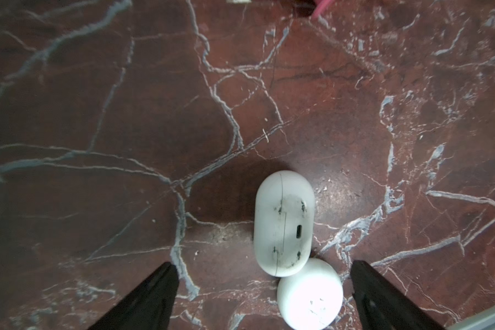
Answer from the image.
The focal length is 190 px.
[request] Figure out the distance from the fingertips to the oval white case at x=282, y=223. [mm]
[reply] I'd put it at 27 millimetres.
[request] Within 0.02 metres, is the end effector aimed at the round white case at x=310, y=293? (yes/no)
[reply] No
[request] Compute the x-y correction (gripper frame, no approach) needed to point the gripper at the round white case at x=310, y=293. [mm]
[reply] It's 32 millimetres to the right and 44 millimetres down in the gripper's frame.
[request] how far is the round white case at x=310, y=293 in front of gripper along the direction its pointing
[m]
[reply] Still 0.014 metres.
